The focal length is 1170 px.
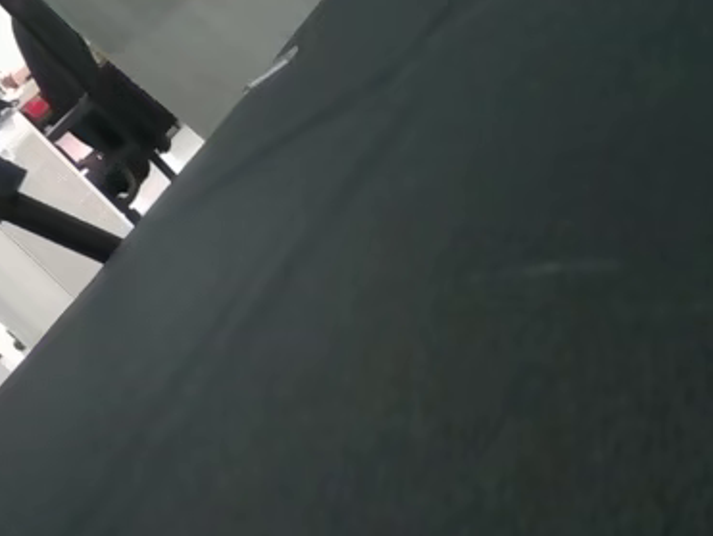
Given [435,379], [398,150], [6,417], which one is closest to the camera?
[435,379]

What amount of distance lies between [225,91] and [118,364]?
6.657ft

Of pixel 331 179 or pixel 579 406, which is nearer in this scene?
pixel 579 406

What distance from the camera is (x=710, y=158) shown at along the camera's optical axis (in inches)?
10.01

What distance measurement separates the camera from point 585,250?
0.857 feet

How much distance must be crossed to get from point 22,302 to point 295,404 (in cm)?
264.3

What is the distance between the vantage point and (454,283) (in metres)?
0.298

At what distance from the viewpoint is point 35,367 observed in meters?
0.584

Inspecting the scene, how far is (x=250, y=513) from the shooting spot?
0.911 ft

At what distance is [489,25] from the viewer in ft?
1.544

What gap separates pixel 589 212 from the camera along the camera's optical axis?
27.5 centimetres

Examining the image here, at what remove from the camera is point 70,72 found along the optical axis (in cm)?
355.7

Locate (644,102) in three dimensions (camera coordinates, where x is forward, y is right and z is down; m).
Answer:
(0.302, 0.073, -0.042)

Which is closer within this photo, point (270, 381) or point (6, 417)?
point (270, 381)

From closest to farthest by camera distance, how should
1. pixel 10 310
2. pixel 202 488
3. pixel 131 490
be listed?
1. pixel 202 488
2. pixel 131 490
3. pixel 10 310

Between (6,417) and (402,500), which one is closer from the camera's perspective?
(402,500)

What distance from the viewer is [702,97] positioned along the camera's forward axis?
281 mm

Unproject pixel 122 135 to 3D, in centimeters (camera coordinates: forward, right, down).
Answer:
(367.5, -73.2, -41.5)

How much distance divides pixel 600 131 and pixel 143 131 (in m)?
3.543

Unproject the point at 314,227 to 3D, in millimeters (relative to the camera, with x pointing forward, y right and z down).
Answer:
(427, -15, -15)

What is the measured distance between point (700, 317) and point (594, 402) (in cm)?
2.4

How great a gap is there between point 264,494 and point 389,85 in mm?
273

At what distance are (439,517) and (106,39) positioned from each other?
7.826 feet
